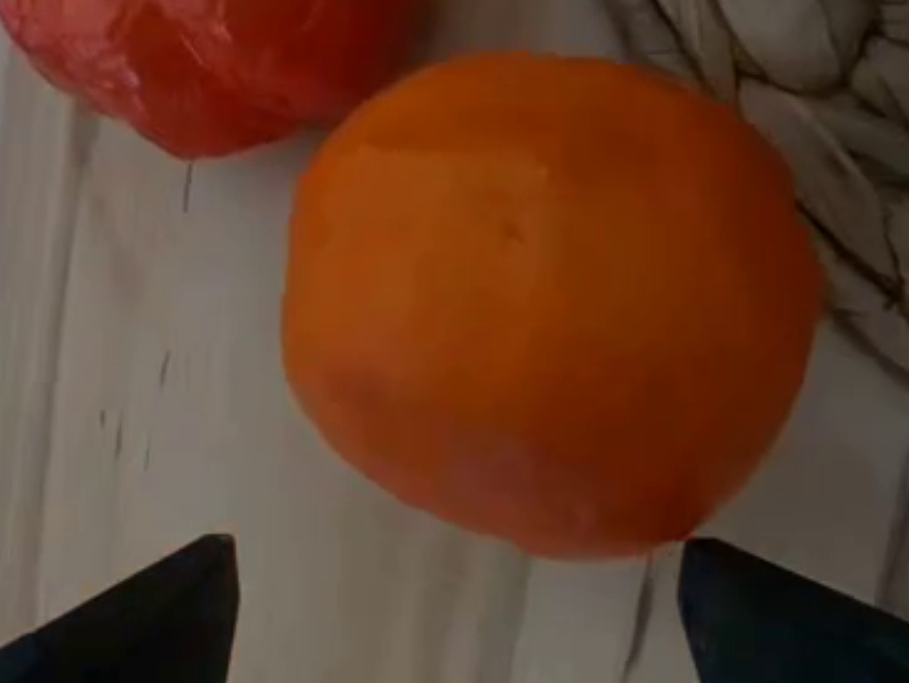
- Along the line the hand is pointing, how far ahead of the fingertips does the red-orange pepper lie?
- I'd say 39 millimetres.
- How far from the tips of my gripper is the orange?
- I'd put it at 41 millimetres.
- In the wrist view, how should the gripper be shifted to sit in line with the red-orange pepper?
- 41 millimetres left and 70 millimetres up, roughly.
